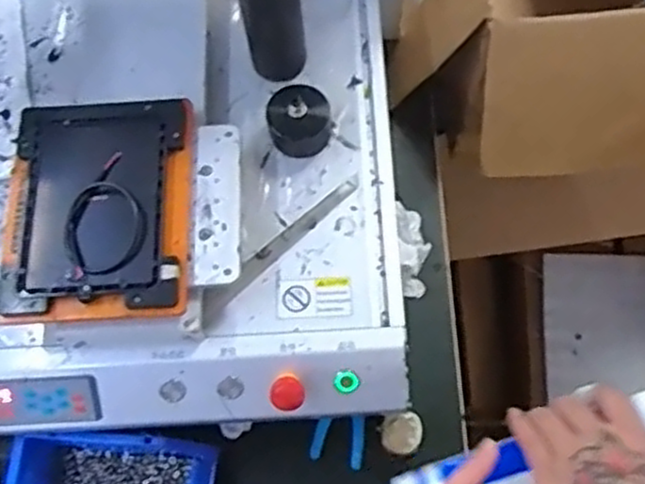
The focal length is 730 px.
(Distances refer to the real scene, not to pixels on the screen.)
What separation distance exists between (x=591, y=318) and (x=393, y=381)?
774 millimetres

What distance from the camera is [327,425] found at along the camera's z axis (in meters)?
0.731

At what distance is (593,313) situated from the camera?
128.1 centimetres

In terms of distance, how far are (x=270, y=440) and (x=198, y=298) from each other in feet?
0.648

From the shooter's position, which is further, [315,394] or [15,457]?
[15,457]

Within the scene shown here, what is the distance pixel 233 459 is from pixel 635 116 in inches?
22.67

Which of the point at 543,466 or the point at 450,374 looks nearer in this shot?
the point at 543,466

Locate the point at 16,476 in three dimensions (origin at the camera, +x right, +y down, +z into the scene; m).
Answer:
(-0.287, 0.221, 0.693)

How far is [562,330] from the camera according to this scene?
1.298 m

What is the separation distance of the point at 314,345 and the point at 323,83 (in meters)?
0.260

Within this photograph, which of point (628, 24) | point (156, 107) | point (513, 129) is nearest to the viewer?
point (156, 107)

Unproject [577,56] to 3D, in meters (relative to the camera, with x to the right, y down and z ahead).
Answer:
(0.264, -0.191, 0.752)

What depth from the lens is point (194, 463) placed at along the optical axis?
709 mm

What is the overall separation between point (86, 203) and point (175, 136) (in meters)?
0.096

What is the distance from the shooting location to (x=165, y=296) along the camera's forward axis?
59.1 centimetres

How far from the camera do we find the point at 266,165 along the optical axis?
0.689m

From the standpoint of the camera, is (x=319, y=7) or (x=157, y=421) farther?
(x=319, y=7)

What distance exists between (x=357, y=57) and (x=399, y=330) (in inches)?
11.11

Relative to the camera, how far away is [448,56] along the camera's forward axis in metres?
0.785

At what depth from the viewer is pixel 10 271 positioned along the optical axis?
612mm

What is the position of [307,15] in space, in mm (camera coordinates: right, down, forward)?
(-15, -232, 751)

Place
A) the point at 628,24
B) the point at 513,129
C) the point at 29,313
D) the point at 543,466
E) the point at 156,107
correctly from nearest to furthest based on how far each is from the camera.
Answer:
the point at 543,466 → the point at 29,313 → the point at 156,107 → the point at 628,24 → the point at 513,129

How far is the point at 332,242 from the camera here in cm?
65.6
